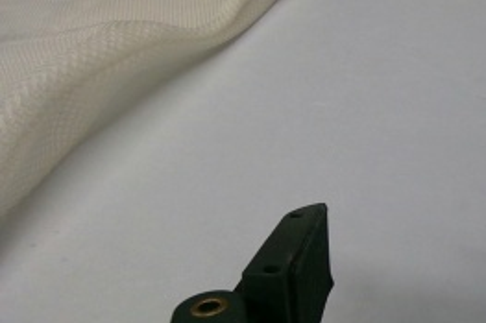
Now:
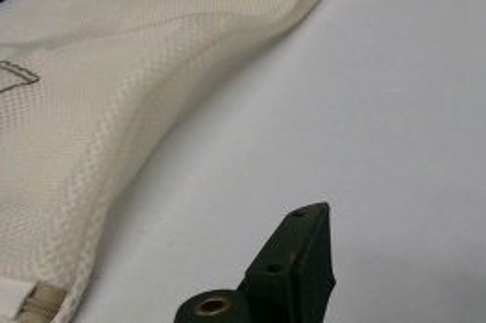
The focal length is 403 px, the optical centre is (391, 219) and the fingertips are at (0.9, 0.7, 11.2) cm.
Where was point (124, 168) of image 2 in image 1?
[18, 177]
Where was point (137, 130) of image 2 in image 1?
[38, 136]
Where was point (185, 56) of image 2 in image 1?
[101, 62]
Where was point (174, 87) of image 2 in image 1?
[87, 94]
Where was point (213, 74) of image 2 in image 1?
[135, 84]
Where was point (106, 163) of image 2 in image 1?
out of view
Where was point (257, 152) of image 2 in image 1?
[177, 164]
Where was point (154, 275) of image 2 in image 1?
[40, 293]
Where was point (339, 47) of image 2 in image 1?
[273, 62]
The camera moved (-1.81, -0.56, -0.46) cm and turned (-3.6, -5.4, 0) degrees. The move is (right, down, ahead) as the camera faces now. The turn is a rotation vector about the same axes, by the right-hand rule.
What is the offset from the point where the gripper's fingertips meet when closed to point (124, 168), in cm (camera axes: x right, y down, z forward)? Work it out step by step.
Same point in image 1: (18, 177)
Lens distortion: small
With the camera's turn undone = (18, 177) rotated by (3.6, 5.4, 0) degrees = (80, 155)
Disparity in x = 80 - 124 = -44 px
Pixels from centre = 80 - 391 = -311 px
Depth = (focal length · move right - pixels from centre · move ahead) / disparity = (403 · (-1.81) - (-311) · (-0.46)) / (-44) = (-729.43 - 143.06) / (-44) = -872.49 / (-44) = 19.8 cm
Right of the camera = (x - centre x) · depth / focal length = (124 - 391) · 19.8 / 403 = -13.1 cm
Down from the camera = (y - centre y) · depth / focal length = (168 - 219) · 19.8 / 403 = -2.5 cm
Offset = (right, down, depth) - fingertips = (-13.1, -2.5, 19.8) - (0.9, 0.7, 11.2) = (-14.0, -3.2, 8.6) cm
Between the fingers? no
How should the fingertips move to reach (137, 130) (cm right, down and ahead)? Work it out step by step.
Same point in image 1: (38, 136)
Lens distortion: small
With the camera's turn undone = (38, 136) rotated by (3.6, 5.4, 0) degrees = (96, 116)
Disparity in x = 96 - 137 = -41 px
Pixels from centre = 96 - 391 = -295 px
Depth = (focal length · move right - pixels from centre · move ahead) / disparity = (403 · (-1.81) - (-295) · (-0.46)) / (-41) = (-729.43 - 135.7) / (-41) = -865.13 / (-41) = 21.1 cm
Right of the camera = (x - centre x) · depth / focal length = (137 - 391) · 21.1 / 403 = -13.3 cm
Down from the camera = (y - centre y) · depth / focal length = (130 - 219) · 21.1 / 403 = -4.7 cm
Offset = (right, down, depth) - fingertips = (-13.3, -4.7, 21.1) - (0.9, 0.7, 11.2) = (-14.2, -5.4, 9.9) cm
Between the fingers? no
